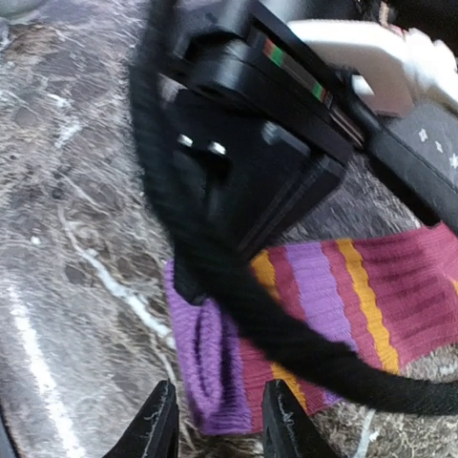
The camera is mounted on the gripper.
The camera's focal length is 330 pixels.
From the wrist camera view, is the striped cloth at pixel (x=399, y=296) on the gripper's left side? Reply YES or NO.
NO.
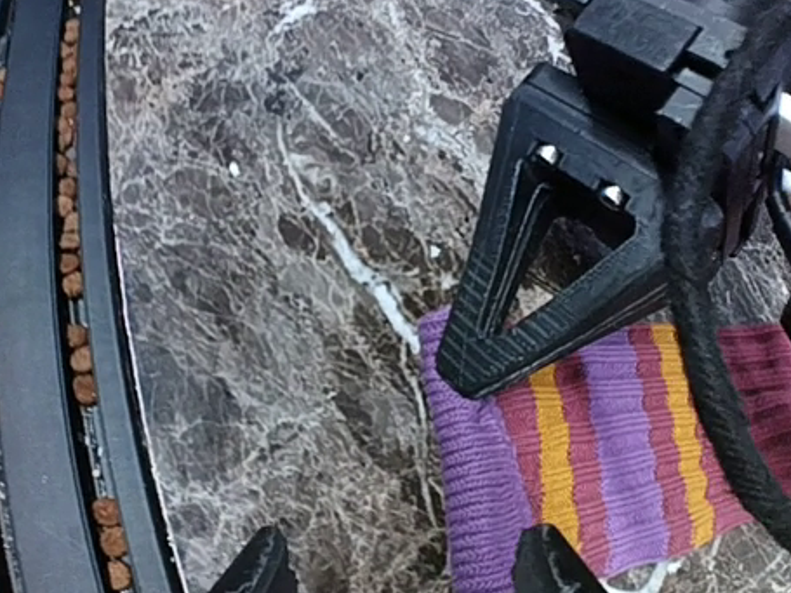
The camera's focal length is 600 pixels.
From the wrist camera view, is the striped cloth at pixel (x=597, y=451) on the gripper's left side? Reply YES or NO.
NO.
